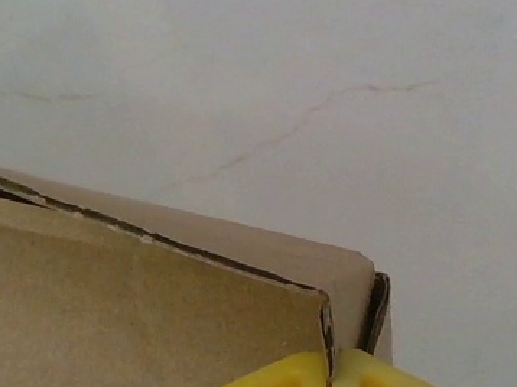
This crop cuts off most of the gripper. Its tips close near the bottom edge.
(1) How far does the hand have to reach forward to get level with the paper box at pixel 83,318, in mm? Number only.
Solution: 28
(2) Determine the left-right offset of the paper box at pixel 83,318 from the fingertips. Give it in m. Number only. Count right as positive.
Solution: -0.055
